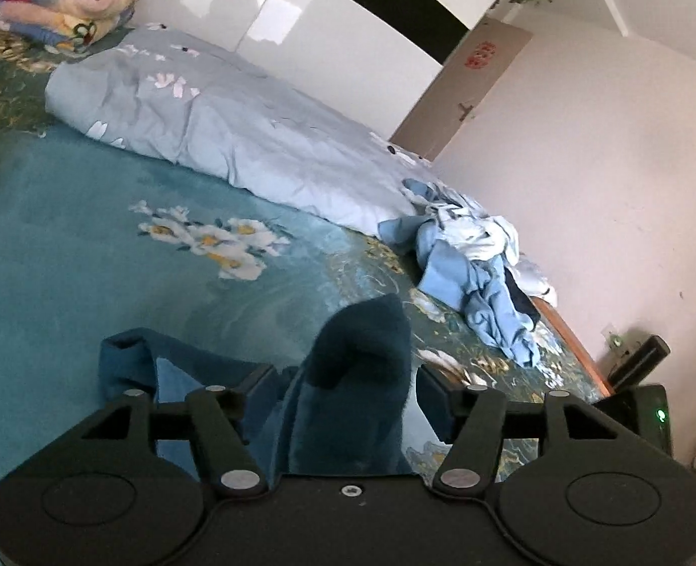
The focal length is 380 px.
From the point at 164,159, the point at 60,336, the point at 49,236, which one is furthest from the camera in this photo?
the point at 164,159

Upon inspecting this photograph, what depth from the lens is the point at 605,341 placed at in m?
1.820

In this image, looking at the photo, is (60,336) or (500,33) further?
(500,33)

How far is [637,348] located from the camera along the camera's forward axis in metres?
1.619

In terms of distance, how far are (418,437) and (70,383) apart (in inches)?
13.56

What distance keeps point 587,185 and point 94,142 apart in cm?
256.9

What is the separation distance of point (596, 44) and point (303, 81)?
2.294 metres

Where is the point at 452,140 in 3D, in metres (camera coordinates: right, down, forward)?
(0.920, -1.261, 3.069)

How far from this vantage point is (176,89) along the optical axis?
52.4 cm

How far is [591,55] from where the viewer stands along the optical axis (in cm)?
201.6

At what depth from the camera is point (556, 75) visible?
89.41 inches

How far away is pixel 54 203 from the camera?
32.2 centimetres

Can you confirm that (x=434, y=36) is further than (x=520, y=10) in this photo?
No

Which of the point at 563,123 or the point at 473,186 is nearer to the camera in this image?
the point at 563,123

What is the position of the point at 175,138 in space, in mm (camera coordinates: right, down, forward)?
(-264, -219, 502)

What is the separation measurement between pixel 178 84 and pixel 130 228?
31.8 centimetres

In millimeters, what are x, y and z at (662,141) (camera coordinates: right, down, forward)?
(1978, -887, 1615)

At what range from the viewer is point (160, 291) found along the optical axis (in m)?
0.344

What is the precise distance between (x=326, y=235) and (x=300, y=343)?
0.916 feet

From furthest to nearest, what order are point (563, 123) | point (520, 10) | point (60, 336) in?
1. point (520, 10)
2. point (563, 123)
3. point (60, 336)

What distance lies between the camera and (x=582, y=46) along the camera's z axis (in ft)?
6.815

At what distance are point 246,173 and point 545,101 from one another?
2724 mm

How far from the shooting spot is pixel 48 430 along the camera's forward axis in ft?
0.584
